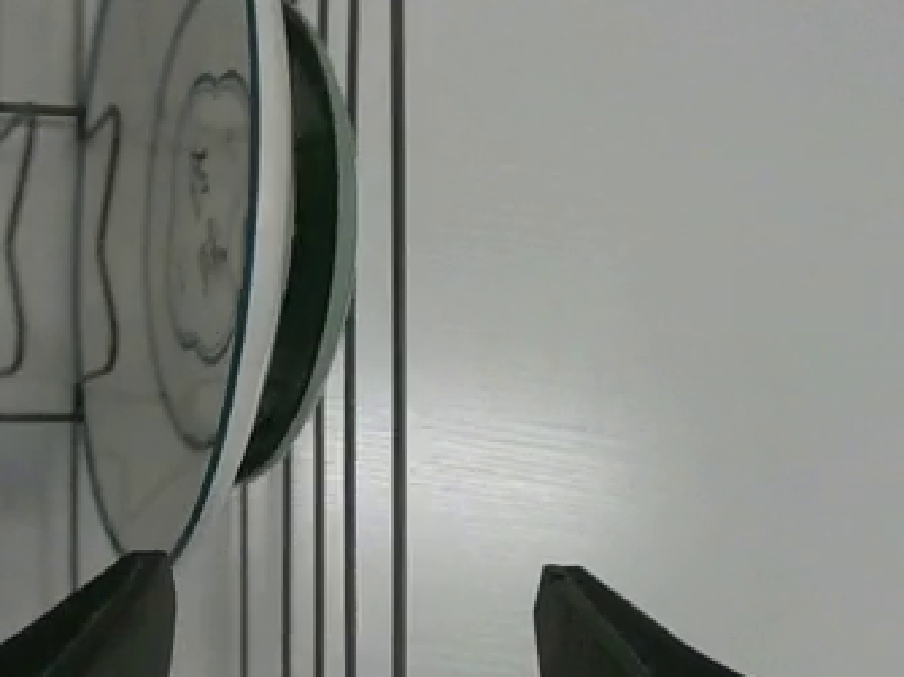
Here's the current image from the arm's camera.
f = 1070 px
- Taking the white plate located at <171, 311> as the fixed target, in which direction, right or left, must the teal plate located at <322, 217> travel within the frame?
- Left
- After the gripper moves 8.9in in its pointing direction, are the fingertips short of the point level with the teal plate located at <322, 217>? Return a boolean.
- False
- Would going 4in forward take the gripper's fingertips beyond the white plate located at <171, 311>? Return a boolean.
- False
